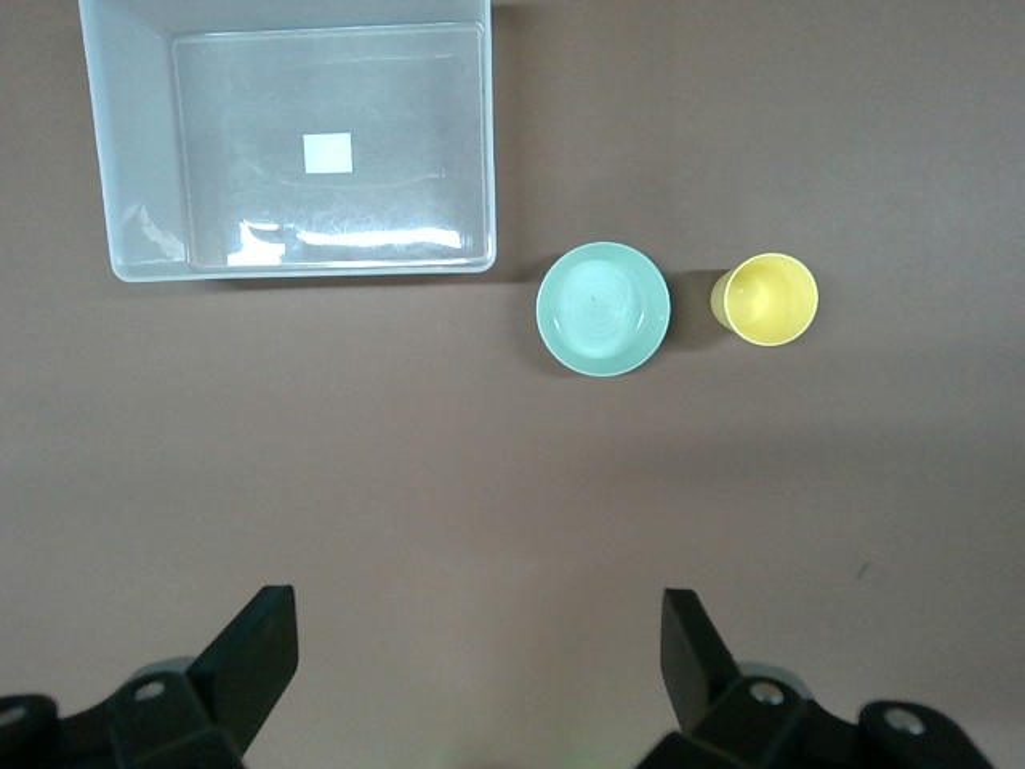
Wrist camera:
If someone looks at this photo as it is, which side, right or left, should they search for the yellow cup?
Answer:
right
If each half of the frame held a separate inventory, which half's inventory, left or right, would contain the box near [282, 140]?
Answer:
left
